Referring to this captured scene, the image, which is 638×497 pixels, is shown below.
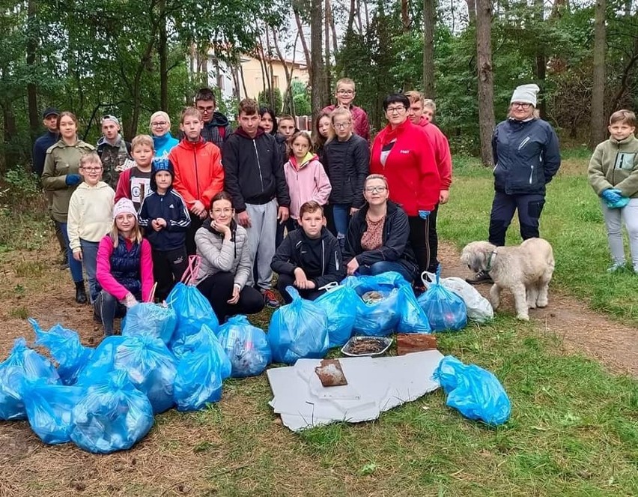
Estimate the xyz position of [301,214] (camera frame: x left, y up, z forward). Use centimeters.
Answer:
(14, 27, 435)

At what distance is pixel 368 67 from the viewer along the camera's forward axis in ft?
72.1

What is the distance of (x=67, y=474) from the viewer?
261cm

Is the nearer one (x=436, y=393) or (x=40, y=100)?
(x=436, y=393)

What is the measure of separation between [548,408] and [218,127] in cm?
386

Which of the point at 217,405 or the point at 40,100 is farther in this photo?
the point at 40,100

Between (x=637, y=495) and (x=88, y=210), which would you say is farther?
(x=88, y=210)

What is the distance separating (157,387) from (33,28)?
33.4 feet

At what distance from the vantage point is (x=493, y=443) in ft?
8.95

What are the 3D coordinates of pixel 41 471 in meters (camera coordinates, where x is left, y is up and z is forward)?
(1.36, -1.09, 2.65)

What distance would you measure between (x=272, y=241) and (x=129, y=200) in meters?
1.32

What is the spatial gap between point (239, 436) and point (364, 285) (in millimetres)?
1685

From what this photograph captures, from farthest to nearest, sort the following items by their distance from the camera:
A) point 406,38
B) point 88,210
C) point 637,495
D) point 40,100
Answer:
point 406,38
point 40,100
point 88,210
point 637,495

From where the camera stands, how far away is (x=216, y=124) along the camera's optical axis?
17.5 ft

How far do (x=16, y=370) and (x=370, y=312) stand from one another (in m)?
2.30

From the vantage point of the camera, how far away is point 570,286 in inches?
204

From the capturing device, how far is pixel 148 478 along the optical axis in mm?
2572

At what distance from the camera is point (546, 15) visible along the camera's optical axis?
63.2 feet

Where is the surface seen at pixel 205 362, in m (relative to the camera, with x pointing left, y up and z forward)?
(0.66, -0.67, 3.17)

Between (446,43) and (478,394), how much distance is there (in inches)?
792

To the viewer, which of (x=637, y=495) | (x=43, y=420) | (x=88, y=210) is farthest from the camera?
(x=88, y=210)

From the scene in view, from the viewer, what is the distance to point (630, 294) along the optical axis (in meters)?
4.79

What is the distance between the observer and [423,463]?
102 inches
